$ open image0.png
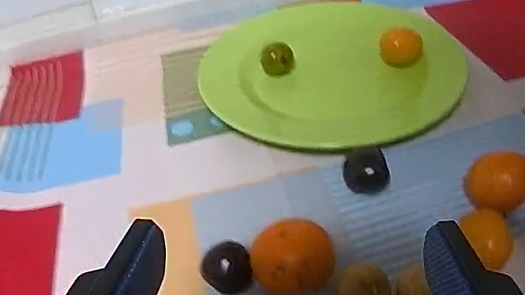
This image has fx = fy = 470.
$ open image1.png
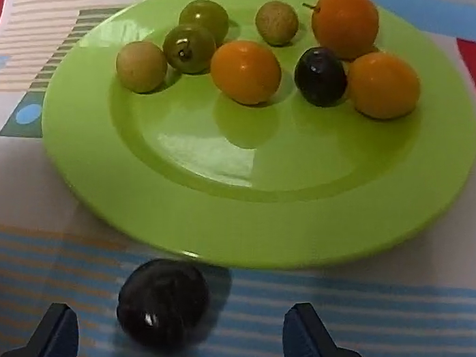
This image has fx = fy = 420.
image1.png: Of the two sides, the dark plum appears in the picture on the left.
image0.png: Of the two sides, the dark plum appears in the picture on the right.
